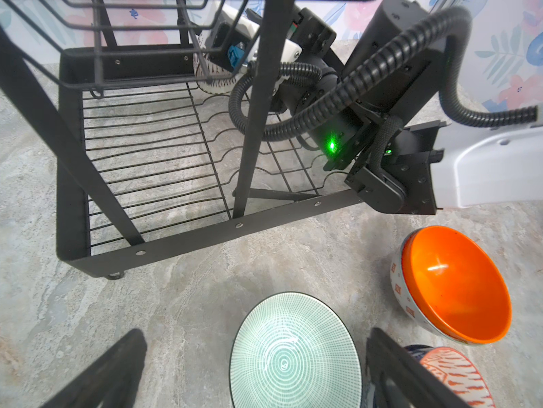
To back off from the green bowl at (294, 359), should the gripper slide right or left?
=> left
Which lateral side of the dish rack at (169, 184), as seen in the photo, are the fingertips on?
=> right
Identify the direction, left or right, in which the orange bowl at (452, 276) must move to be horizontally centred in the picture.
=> left
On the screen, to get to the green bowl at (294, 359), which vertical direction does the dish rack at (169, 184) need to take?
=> down
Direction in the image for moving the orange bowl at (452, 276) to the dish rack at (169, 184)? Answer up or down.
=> up
